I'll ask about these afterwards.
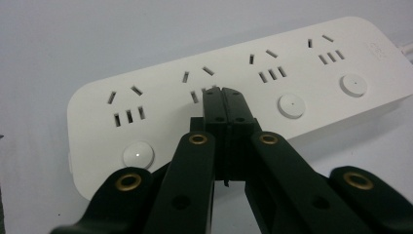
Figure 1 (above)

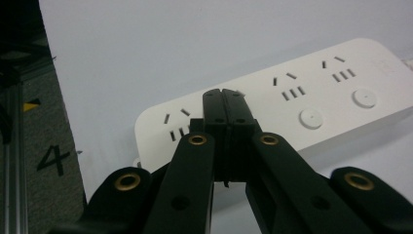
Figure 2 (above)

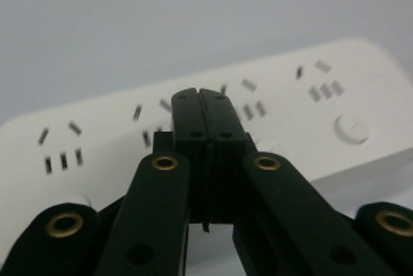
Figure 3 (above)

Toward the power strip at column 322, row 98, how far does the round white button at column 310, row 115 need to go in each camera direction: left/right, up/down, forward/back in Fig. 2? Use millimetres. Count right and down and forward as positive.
(+13, -13, +8)
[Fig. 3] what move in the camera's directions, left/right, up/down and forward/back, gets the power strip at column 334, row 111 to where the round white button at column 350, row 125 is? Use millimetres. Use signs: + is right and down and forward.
(+4, +7, -6)
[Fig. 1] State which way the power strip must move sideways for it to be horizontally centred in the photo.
left
